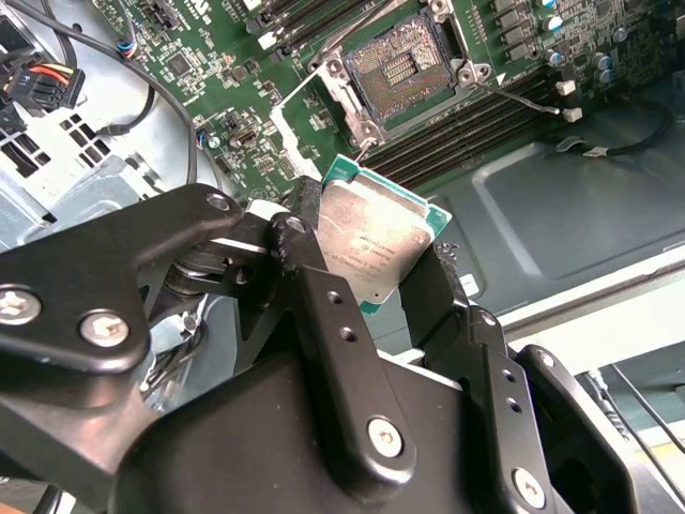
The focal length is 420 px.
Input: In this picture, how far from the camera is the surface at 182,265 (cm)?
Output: 11 centimetres from the camera.
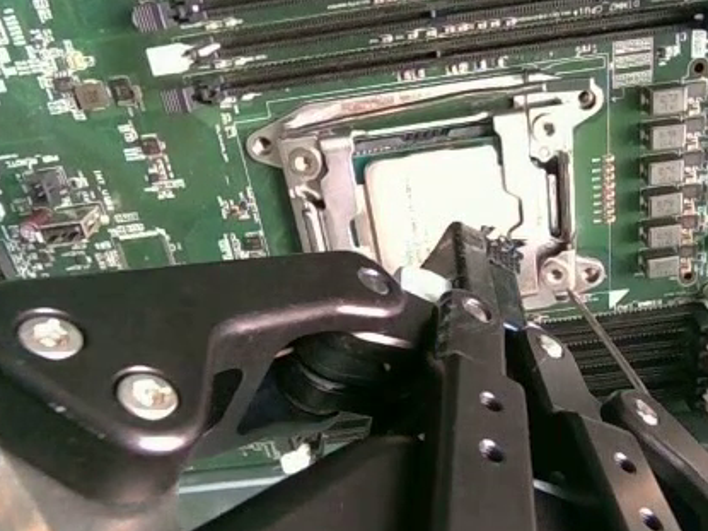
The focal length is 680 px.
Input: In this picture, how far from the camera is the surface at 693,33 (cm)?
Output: 18 centimetres from the camera.
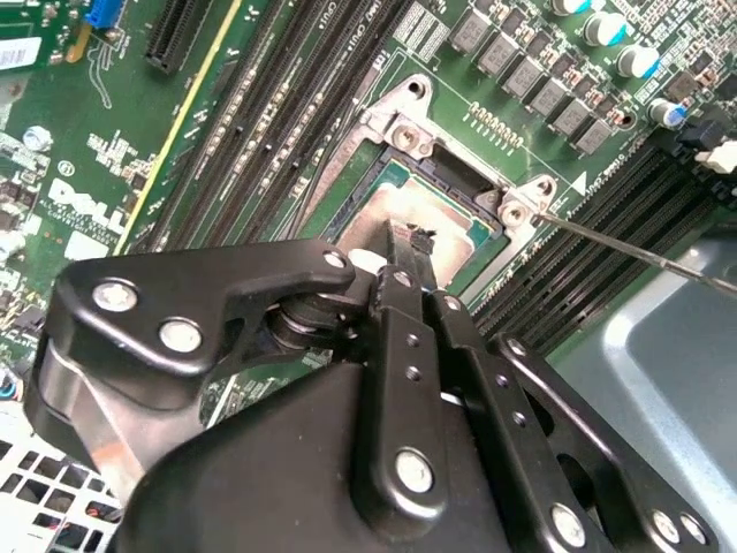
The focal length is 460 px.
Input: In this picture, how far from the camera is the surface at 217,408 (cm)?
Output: 21 centimetres from the camera.
